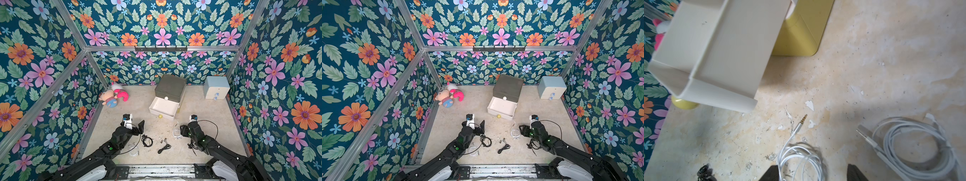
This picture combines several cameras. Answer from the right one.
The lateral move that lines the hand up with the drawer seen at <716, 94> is 7.9 centimetres left.
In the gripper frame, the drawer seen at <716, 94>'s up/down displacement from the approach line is 5.0 centimetres up.
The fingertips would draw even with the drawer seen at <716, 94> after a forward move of 3.0 centimetres.
